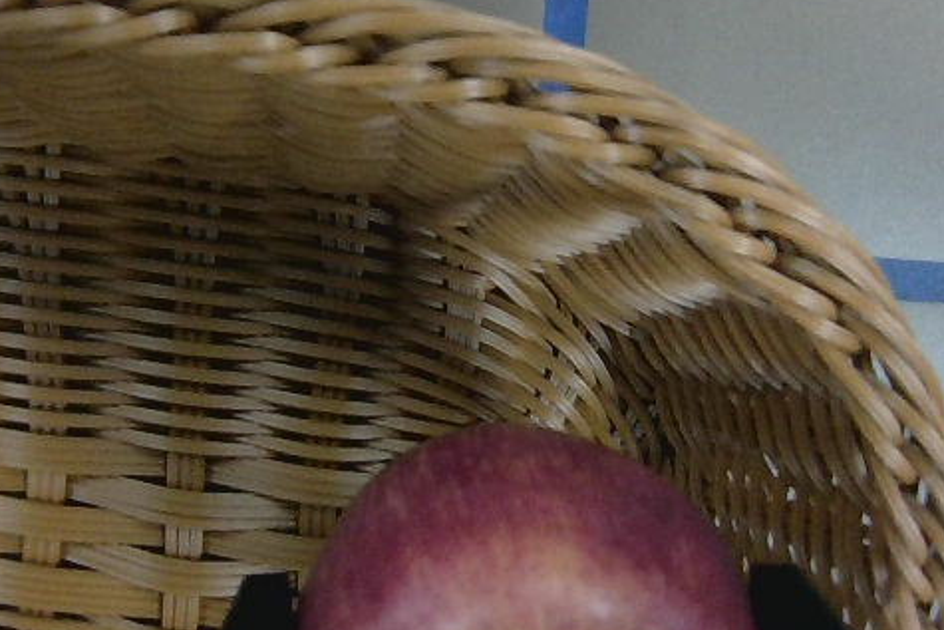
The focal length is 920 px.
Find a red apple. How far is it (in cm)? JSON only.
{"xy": [521, 591], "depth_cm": 11.8}
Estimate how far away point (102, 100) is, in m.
0.16
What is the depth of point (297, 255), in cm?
20.1
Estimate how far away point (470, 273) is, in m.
0.20
